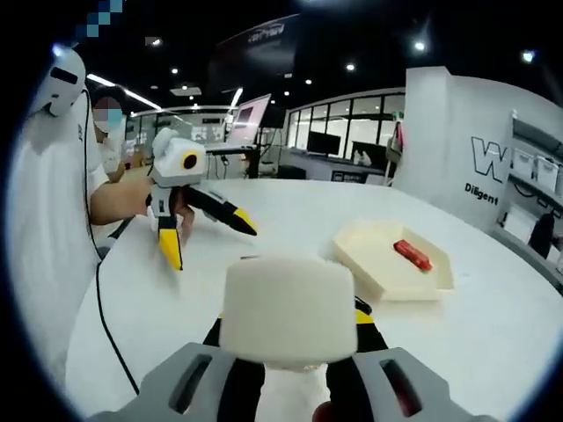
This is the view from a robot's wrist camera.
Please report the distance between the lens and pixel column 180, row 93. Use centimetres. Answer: 360 cm.
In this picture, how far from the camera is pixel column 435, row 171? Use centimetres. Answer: 190 cm.
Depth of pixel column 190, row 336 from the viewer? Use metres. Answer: 0.12 m.
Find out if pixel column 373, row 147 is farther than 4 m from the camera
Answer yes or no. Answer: No.
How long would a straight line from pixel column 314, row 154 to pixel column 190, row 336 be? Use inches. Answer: 127 in.
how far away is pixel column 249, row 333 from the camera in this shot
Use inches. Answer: 2 in.
